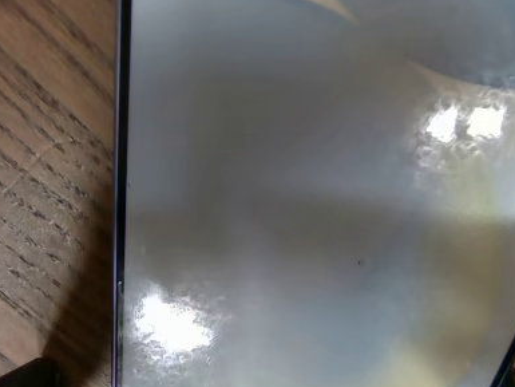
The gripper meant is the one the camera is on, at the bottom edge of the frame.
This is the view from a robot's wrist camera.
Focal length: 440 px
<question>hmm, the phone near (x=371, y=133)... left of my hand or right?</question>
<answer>right</answer>
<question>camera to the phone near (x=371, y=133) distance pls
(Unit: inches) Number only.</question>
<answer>3.0</answer>
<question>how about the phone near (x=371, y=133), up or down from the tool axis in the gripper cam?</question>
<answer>up</answer>
